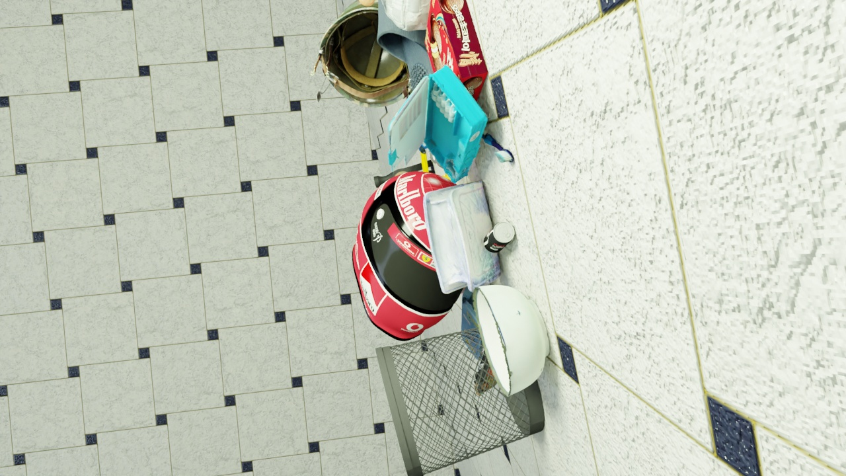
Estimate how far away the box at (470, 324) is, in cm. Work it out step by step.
Opposite edges: (464, 289), (477, 360)
Physical size ≈ 14.0 cm
Size in pixels = √((477 - 464)² + (360 - 289)²) = 72 px
Focal length ≈ 610 px
Distance = focal length × physical size / size in pixels = 610 × 14.0 / 72 = 118.6 cm
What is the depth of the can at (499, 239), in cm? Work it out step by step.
Opposite edges: (485, 248), (512, 225)
Physical size ≈ 5.1 cm
Size in pixels = √((512 - 485)² + (248 - 225)²) = 35 px
Distance = focal length × physical size / size in pixels = 610 × 5.1 / 35 = 88.9 cm
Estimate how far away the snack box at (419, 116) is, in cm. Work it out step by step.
Opposite edges: (422, 89), (422, 150)
Physical size ≈ 12.9 cm
Size in pixels = 150 - 89 = 61 px
Distance = focal length × physical size / size in pixels = 610 × 12.9 / 61 = 129.0 cm
